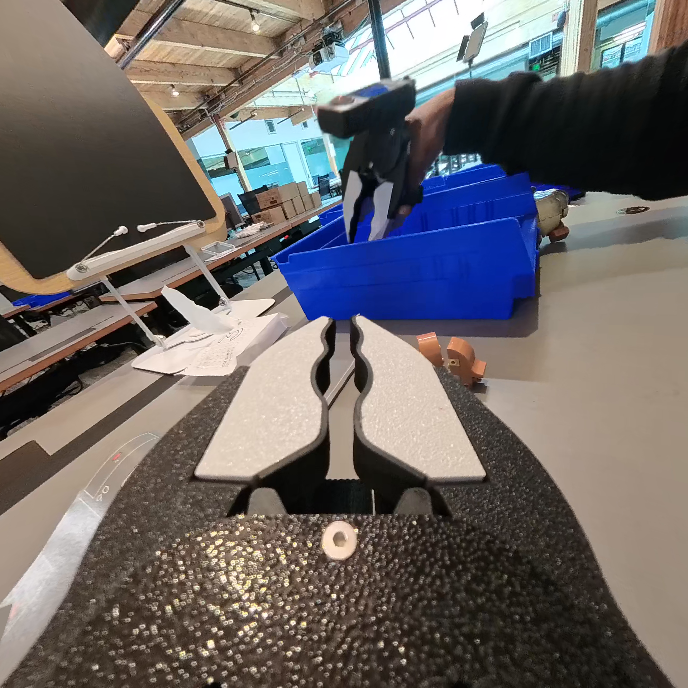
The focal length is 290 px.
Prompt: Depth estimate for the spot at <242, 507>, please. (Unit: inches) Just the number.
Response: 2.4

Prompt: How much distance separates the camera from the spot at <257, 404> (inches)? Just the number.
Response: 3.2

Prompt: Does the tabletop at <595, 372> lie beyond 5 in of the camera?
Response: yes

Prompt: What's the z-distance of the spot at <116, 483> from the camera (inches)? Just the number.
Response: 7.9

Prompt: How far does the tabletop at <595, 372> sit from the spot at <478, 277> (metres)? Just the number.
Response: 0.119

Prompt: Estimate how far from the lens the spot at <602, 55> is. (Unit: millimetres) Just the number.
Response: 4204

